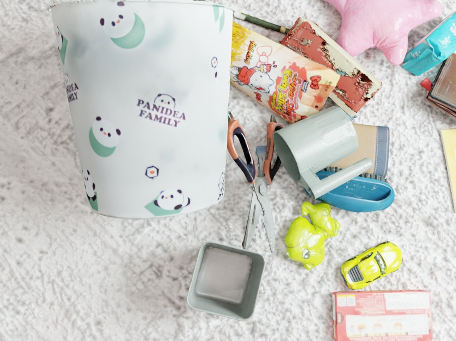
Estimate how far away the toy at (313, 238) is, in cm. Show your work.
Edges: (328, 203), (296, 261)
True span parallel to the image plane ~ 10.3 cm
Span in pixels = sqrt((328 - 296)**2 + (261 - 203)**2) = 66 px
Focal length ~ 460 px
Depth = focal length * true span / span in pixels = 460 * 10.3 / 66 = 71.8 cm
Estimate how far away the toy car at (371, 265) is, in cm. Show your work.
Edges: (344, 280), (400, 250)
True span parallel to the image plane ~ 10.0 cm
Span in pixels = sqrt((400 - 344)**2 + (280 - 250)**2) = 64 px
Depth = focal length * true span / span in pixels = 460 * 10.0 / 64 = 71.9 cm
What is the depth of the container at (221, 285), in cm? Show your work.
Edges: (233, 247), (217, 314)
True span parallel to the image plane ~ 9.8 cm
Span in pixels = sqrt((233 - 217)**2 + (314 - 247)**2) = 69 px
Depth = focal length * true span / span in pixels = 460 * 9.8 / 69 = 65.3 cm
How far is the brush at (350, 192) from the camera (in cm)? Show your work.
Edges: (315, 173), (394, 193)
True span parallel to the image plane ~ 12.6 cm
Span in pixels = sqrt((394 - 315)**2 + (193 - 173)**2) = 81 px
Depth = focal length * true span / span in pixels = 460 * 12.6 / 81 = 71.6 cm
